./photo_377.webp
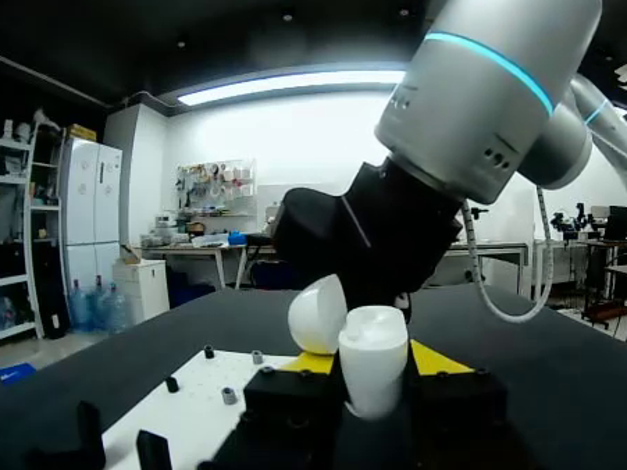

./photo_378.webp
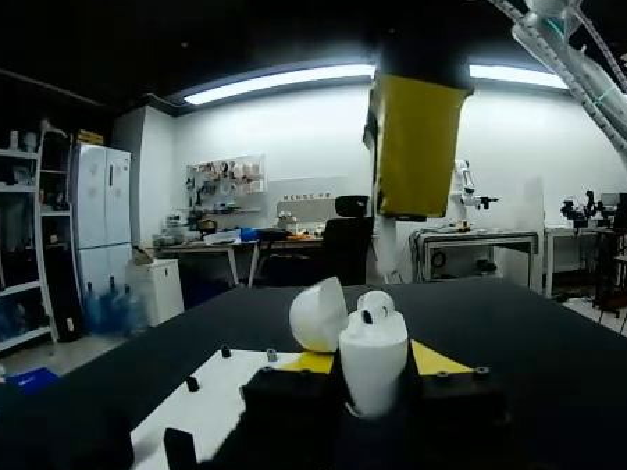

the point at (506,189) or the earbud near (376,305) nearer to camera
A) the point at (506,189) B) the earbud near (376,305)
B
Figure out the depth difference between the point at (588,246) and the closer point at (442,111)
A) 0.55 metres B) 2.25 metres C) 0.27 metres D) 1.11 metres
B
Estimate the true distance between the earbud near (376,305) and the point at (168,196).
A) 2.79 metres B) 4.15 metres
B
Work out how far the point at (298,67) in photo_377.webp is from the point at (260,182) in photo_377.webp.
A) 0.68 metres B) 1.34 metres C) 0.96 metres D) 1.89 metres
B
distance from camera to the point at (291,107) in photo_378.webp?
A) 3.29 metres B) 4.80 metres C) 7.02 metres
A
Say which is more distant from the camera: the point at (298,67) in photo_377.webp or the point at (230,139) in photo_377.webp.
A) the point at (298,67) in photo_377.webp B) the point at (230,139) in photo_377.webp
B
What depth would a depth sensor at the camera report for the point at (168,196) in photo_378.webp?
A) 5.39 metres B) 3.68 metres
B
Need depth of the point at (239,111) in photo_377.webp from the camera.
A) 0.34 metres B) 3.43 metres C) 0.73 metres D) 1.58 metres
B
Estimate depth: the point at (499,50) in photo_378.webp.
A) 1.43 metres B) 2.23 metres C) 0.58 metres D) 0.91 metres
B
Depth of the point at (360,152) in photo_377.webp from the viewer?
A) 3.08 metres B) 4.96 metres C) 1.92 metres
A
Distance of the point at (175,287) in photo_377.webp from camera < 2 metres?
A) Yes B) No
B
